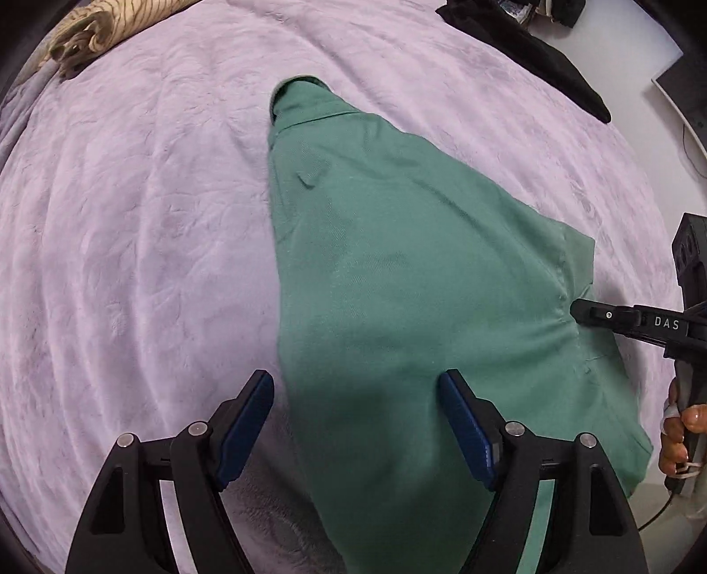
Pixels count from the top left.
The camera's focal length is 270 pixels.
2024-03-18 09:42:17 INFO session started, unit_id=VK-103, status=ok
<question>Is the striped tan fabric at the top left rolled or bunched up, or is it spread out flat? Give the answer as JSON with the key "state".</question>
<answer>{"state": "rolled or bunched up"}</answer>
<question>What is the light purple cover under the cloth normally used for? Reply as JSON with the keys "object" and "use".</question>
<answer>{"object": "light purple cover", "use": "covering a bed or similar surface"}</answer>
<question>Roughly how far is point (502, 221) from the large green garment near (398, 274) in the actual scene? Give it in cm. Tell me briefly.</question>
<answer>About 7.5 cm apart.</answer>
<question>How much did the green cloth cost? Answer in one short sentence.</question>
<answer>I can't tell the green cloth's price from the photo.</answer>
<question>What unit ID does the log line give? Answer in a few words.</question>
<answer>VK-103</answer>
